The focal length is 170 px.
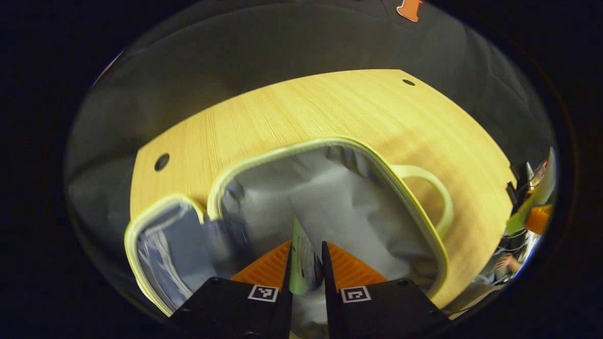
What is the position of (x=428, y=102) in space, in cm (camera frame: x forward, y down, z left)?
(45.3, -31.5, -50.0)

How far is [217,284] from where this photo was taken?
2.42 inches

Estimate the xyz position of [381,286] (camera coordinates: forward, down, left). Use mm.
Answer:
(58, 71, -42)

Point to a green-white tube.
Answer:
(303,261)

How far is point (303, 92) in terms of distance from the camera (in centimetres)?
45.8

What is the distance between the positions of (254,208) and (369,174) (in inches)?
7.57

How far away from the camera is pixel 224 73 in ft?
1.177

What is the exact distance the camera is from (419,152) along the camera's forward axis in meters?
0.331

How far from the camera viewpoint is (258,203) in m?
0.252

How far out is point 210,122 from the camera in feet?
1.358

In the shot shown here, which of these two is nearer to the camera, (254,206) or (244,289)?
(244,289)

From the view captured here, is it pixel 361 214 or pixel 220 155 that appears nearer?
pixel 361 214

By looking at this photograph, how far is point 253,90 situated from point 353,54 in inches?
14.84

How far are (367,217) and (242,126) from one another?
0.370 metres

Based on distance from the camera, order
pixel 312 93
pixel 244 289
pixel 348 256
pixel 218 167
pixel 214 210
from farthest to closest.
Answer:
pixel 312 93 → pixel 218 167 → pixel 214 210 → pixel 348 256 → pixel 244 289

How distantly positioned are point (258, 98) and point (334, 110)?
0.236 m

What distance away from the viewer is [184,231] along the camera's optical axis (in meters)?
0.222

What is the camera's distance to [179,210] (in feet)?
0.777
